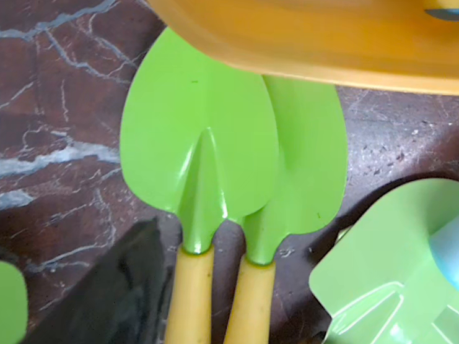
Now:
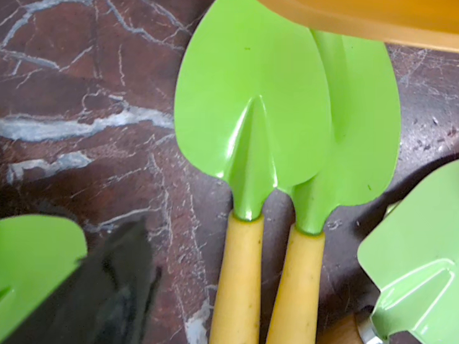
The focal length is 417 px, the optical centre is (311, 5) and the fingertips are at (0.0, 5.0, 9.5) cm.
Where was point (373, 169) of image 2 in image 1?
[322, 197]
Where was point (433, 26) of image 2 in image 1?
[369, 66]
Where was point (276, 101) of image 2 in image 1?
[223, 133]
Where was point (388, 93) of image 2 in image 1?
[334, 122]
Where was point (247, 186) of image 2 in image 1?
[196, 219]
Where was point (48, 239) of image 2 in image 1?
out of view
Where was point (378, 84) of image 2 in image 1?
[325, 113]
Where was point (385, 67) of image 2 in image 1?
[331, 96]
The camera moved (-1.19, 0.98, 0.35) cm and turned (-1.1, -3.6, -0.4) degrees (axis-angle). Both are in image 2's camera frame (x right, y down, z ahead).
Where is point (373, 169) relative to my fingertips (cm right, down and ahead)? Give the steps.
In image 1: (322, 197)
Lens distortion: small
Without the rotation = (322, 197) rotated by (1.1, 3.6, 0.4) degrees = (347, 188)
Shift in x = 347 - 373 = -26 px
Pixels from centre = 347 - 311 = 36 px
Depth = (focal length * move right - pixels from centre * move ahead) / shift = (417 * (-1.19) - 36 * 0.35) / (-26) = (-496.23 - 12.6) / (-26) = -508.83 / (-26) = 19.6 cm
Right of the camera ~ 2.9 cm
Down from the camera ~ 7.2 cm
From the fingertips = (right, down, depth) - fingertips = (2.9, 7.2, 19.6) - (0.0, 5.0, 9.5) = (2.9, 2.2, 10.1) cm
Is that point where the fingertips would close? no
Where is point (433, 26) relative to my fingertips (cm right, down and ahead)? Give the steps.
In image 1: (369, 66)
Lens distortion: small
Without the rotation = (369, 66) rotated by (1.1, 3.6, 0.4) degrees = (395, 59)
Shift in x = 395 - 433 = -38 px
Pixels from centre = 395 - 311 = 84 px
Depth = (focal length * move right - pixels from centre * move ahead) / shift = (417 * (-1.19) - 84 * 0.35) / (-38) = (-496.23 - 29.4) / (-38) = -525.63 / (-38) = 13.8 cm
Right of the camera = (x - centre x) * depth / focal length = (433 - 311) * 13.8 / 417 = 4.0 cm
Down from the camera = (y - centre y) * depth / focal length = (26 - 5) * 13.8 / 417 = 0.7 cm
From the fingertips = (right, down, depth) - fingertips = (4.0, 0.7, 13.8) - (0.0, 5.0, 9.5) = (4.0, -4.3, 4.3) cm
Is that point where the fingertips would close? no
